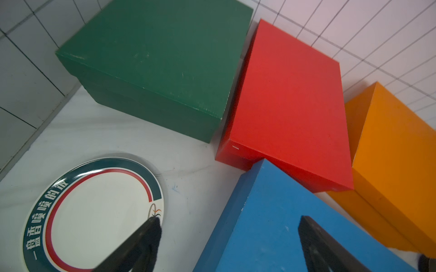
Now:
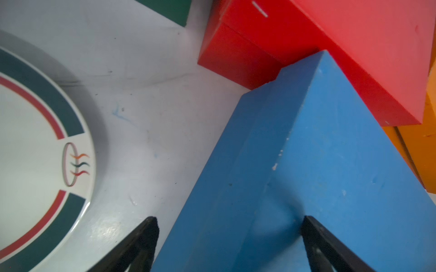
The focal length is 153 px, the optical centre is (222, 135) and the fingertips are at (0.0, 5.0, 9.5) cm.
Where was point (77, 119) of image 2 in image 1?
[159, 191]
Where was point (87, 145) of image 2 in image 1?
[162, 204]
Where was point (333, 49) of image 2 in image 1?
[269, 158]
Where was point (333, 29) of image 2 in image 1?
[267, 150]
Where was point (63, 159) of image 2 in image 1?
[149, 212]
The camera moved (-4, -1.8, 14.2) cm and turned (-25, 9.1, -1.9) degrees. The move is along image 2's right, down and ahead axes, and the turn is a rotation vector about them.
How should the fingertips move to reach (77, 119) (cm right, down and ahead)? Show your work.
Same point in image 1: (159, 191)
Lens distortion: small
With the camera's turn undone = (159, 191) rotated by (25, -9.1, 1.9) degrees = (132, 121)
Disparity in x = 132 - 77 = 55 px
Pixels from centre = 132 - 222 = -90 px
Depth = (focal length * move right - pixels from centre * move ahead) / disparity = (153 * (-4) - (-90) * 14.2) / 55 = (-612 - (-1278)) / 55 = 666 / 55 = 12.1 cm
Right of the camera = (x - centre x) * depth / focal length = (77 - 222) * 12.1 / 153 = -11.5 cm
Down from the camera = (y - centre y) * depth / focal length = (119 - 135) * 12.1 / 153 = -1.3 cm
Offset = (right, down, depth) - fingertips = (-11.5, -1.3, 12.1) - (0.0, 5.0, 9.5) = (-11.5, -6.3, 2.6) cm
Between the fingers? no
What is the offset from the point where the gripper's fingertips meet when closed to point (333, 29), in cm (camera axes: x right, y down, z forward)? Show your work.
Same point in image 1: (267, 150)
Lens distortion: small
With the camera's turn undone = (267, 150) rotated by (25, -9.1, 1.9) degrees = (243, 83)
Disparity in x = 243 - 333 = -90 px
Pixels from centre = 243 - 222 = 21 px
Depth = (focal length * move right - pixels from centre * move ahead) / disparity = (153 * (-4) - 21 * 14.2) / (-90) = (-612 - 298.2) / (-90) = -910.2 / (-90) = 10.1 cm
Right of the camera ~ 7.3 cm
Down from the camera ~ -6.6 cm
Offset = (right, down, depth) - fingertips = (7.3, -6.6, 10.1) - (0.0, 5.0, 9.5) = (7.3, -11.6, 0.6) cm
Between the fingers? no
